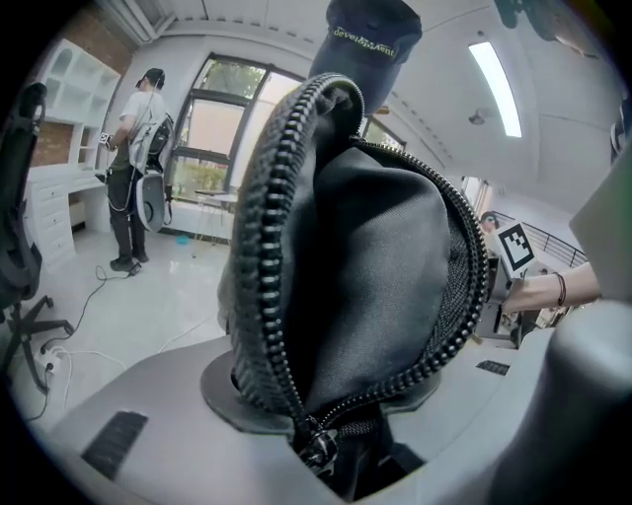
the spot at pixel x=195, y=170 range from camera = 4.8ft.
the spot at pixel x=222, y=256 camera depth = 4.9ft.
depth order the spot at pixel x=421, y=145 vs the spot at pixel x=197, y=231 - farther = The spot at pixel x=421, y=145.
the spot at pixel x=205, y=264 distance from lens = 4.1ft.
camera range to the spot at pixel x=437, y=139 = 6.4ft.
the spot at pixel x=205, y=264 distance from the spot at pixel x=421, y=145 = 12.2ft.
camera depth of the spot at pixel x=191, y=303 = 2.7ft.
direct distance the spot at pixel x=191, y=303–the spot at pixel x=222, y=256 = 2.4ft.
